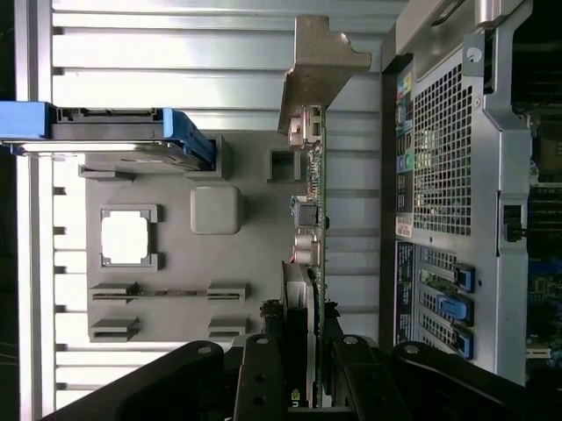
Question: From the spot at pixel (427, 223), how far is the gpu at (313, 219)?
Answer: Approx. 157 mm.

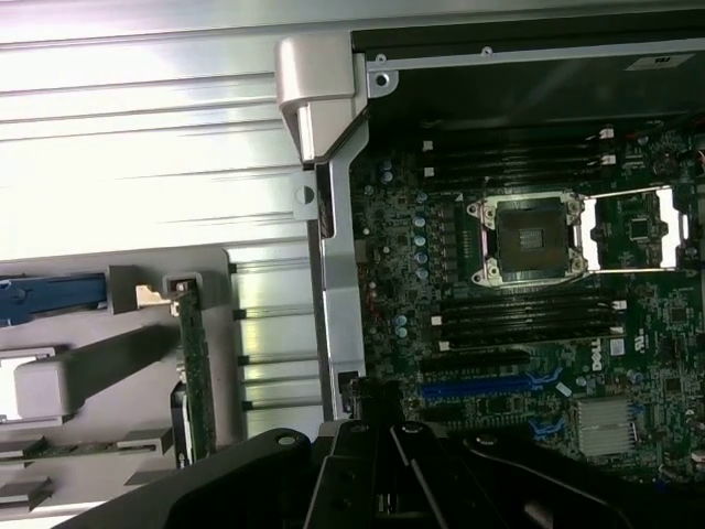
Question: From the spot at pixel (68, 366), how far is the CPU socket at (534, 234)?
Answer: Approx. 334 mm.

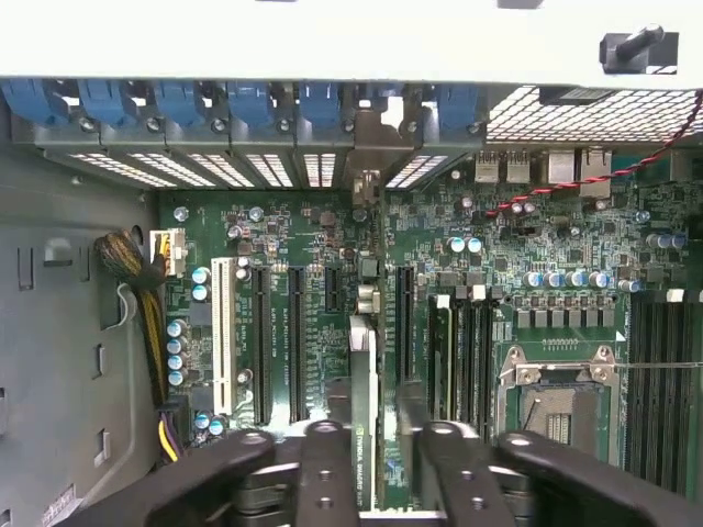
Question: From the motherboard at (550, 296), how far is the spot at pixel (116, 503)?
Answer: Approx. 241 mm.

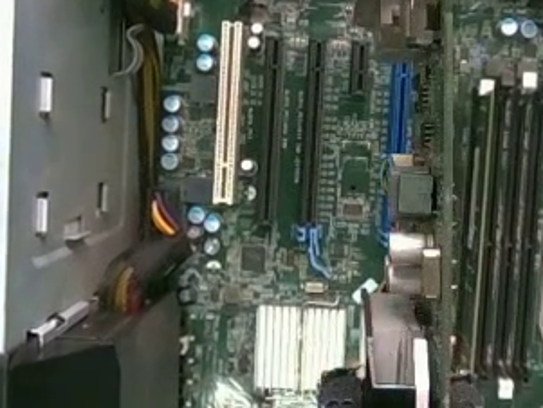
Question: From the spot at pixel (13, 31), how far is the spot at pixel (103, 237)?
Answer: Approx. 112 mm.

